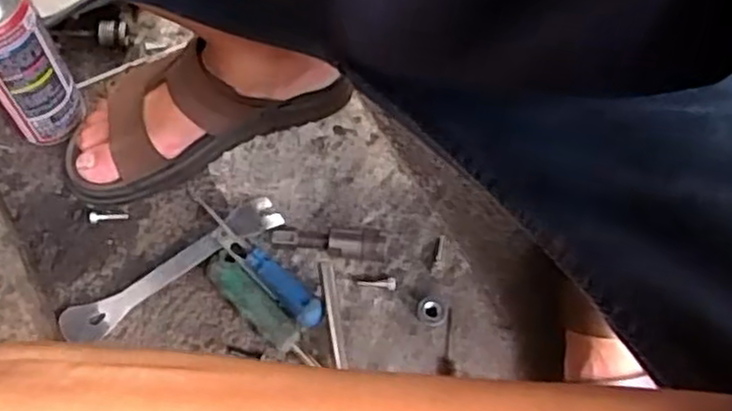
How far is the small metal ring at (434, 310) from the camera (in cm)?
58.5
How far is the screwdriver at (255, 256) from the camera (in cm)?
59.6
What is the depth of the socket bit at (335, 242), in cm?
60.7
